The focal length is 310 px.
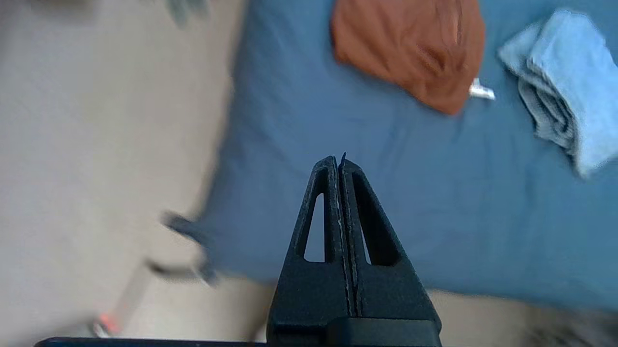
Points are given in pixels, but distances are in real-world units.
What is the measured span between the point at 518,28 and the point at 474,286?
52.8 cm

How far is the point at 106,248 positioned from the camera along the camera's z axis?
103.4 cm

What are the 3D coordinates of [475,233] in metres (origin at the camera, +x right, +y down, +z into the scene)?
(0.293, 0.098, 0.548)

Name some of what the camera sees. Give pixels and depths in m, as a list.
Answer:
- brown shirt (410, 48): 0.488 m

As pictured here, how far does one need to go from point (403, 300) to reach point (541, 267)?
68.0 cm

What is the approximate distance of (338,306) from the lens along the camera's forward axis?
2.74 inches

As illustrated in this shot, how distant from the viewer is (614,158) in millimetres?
661

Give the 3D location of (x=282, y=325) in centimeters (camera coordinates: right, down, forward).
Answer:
(-0.6, 3.1, 6.6)

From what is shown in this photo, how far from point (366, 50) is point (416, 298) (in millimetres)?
474

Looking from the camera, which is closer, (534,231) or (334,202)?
(334,202)

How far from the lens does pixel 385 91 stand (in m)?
0.522

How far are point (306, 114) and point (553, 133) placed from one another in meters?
0.490

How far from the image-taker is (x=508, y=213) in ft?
1.862

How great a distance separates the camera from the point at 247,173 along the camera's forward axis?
46.0cm

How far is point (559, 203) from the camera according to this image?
0.602m

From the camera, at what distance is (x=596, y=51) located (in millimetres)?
638

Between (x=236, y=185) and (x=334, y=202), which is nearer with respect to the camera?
(x=334, y=202)
